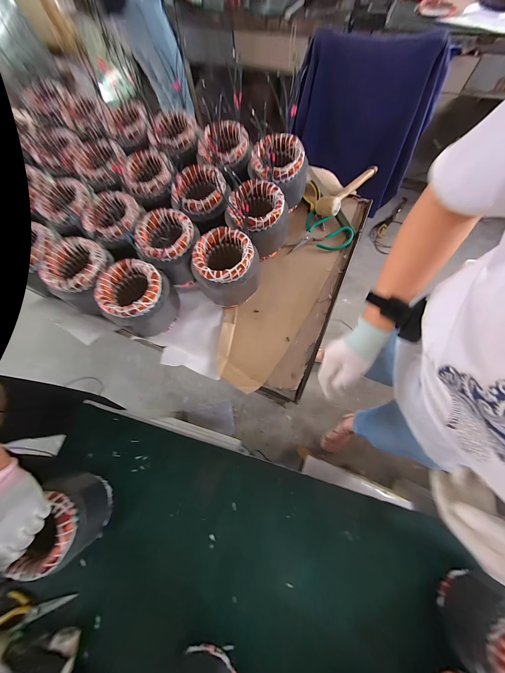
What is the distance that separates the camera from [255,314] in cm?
57.8

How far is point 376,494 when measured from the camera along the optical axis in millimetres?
726

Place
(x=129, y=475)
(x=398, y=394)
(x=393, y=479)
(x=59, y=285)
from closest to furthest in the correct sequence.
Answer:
(x=398, y=394) → (x=59, y=285) → (x=129, y=475) → (x=393, y=479)

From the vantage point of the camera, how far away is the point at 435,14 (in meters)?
1.234

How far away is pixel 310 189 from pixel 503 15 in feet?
5.435

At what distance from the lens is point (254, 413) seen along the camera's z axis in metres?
1.318

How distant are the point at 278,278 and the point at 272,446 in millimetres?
966

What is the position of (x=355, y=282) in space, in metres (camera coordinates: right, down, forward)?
(0.699, -0.367, 1.517)

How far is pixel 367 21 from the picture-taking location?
4.115 ft

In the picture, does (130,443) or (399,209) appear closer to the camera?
(130,443)

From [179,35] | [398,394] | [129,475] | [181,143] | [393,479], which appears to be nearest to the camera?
[398,394]

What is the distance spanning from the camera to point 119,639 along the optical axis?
0.473 meters

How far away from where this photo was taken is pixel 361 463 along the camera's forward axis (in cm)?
118.0

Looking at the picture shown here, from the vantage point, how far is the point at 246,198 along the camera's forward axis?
0.575m

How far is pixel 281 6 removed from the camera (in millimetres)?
1612

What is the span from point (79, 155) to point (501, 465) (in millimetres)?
1062

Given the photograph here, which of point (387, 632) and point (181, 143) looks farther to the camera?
point (181, 143)

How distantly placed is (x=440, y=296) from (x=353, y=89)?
1.249 metres

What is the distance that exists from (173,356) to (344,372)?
0.370 m

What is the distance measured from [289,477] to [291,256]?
1.859 feet

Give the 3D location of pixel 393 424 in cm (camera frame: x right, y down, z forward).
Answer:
(41.0, 25.5, 65.2)

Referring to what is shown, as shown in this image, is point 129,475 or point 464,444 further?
point 129,475

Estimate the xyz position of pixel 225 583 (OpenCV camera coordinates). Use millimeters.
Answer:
(-57, 525, 476)
